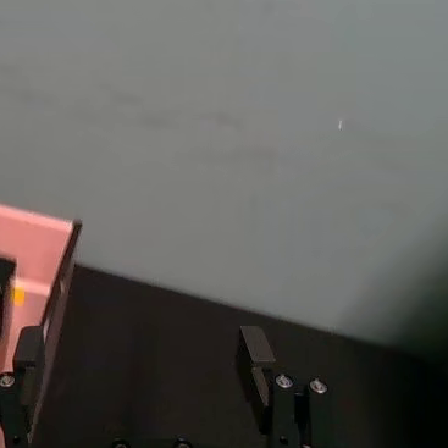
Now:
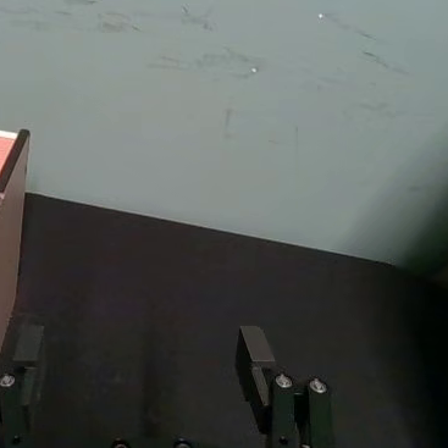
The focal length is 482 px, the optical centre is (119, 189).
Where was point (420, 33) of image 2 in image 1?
[432, 143]
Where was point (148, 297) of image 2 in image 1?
[173, 370]
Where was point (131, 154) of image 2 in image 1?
[162, 232]
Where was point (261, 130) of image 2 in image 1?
[284, 218]
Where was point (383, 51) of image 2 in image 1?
[398, 157]
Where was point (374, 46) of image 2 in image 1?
[389, 152]
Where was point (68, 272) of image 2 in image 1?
[101, 342]
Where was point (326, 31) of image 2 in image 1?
[346, 136]
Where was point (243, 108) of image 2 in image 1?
[268, 198]
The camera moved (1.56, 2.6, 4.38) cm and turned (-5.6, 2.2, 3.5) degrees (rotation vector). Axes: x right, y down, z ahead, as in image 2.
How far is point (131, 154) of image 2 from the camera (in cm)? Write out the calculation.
In image 1: (162, 232)
Lens distortion: small
Without the rotation = (162, 232) rotated by (5.6, -2.2, -3.5) degrees = (144, 183)
Disparity in y = 183 − 154 = 29 px
Pixels from centre = 183 − 189 = -6 px
Depth = (focal length × move down − pixels from centre × move ahead) ÷ disparity = (482 × 2.6 − (-6) × 4.38) ÷ 29 = (1253.2 − (-26.28)) ÷ 29 = 1279.48 ÷ 29 = 44.1 cm
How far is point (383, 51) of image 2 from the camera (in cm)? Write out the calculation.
In image 1: (398, 157)
Lens distortion: small
Without the rotation = (398, 157) rotated by (5.6, -2.2, -3.5) degrees = (373, 94)
Disparity in y = 94 − 51 = 43 px
Pixels from centre = 94 − 189 = -95 px
Depth = (focal length × move down − pixels from centre × move ahead) ÷ disparity = (482 × 2.6 − (-95) × 4.38) ÷ 43 = (1253.2 − (-416.1)) ÷ 43 = 1669.3 ÷ 43 = 38.8 cm
